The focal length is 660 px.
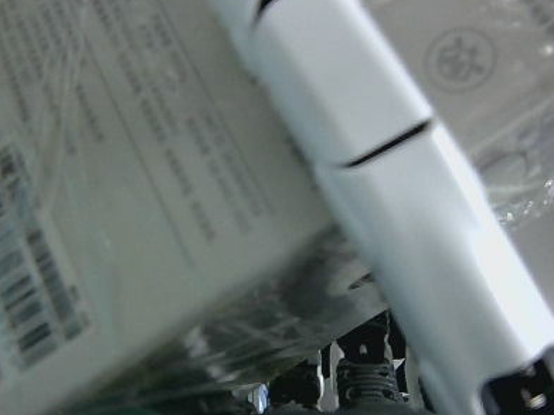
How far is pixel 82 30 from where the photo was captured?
106 mm

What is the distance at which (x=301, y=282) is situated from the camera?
96mm

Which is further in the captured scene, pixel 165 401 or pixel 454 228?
pixel 165 401

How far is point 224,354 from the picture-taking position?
0.361 ft

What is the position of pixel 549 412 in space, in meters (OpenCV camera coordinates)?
(0.028, 0.021, 0.065)

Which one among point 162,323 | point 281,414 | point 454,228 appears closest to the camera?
point 454,228

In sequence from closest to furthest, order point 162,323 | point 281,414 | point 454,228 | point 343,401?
point 454,228 < point 162,323 < point 281,414 < point 343,401

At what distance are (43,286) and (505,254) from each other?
0.066 m

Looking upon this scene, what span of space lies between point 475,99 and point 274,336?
5.2 cm

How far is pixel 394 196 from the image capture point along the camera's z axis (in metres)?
0.071

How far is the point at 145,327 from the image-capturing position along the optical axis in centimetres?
9.2

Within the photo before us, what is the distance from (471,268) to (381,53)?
0.026 meters

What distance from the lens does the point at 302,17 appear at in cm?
7.8

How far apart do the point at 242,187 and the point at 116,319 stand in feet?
0.086

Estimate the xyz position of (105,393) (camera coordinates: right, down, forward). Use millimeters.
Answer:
(-25, 27, 95)

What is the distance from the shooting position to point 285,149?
0.290 ft

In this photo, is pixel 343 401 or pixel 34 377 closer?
pixel 34 377

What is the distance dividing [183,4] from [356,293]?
5.6 centimetres

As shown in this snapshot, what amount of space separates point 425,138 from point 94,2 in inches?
2.43

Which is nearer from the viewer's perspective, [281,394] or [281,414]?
[281,414]

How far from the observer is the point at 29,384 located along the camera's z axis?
0.097 meters

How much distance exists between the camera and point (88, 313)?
0.095 m

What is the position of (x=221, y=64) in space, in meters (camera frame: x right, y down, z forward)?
(-0.008, -0.020, 0.094)
